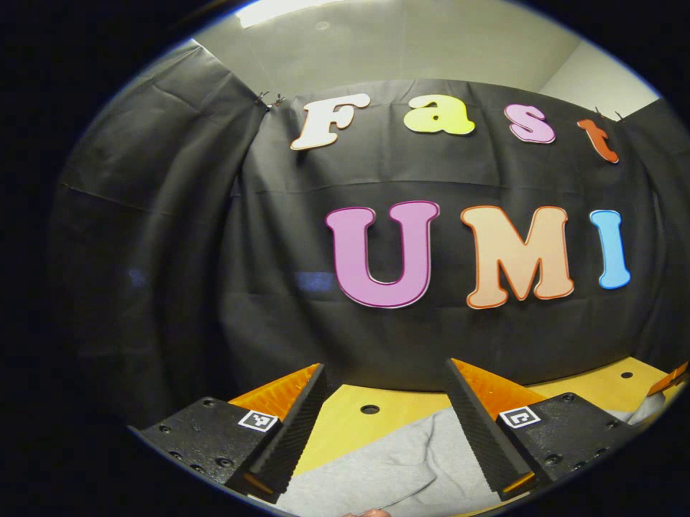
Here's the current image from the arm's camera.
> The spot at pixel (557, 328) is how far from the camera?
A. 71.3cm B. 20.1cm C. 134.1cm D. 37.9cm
D
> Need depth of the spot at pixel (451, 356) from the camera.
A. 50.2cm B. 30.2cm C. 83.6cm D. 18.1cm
A
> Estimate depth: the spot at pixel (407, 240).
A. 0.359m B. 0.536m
B
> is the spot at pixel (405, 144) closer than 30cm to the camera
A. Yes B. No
B
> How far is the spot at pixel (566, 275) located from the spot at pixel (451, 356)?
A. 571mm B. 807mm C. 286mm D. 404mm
D
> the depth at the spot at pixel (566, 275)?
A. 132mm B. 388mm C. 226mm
B
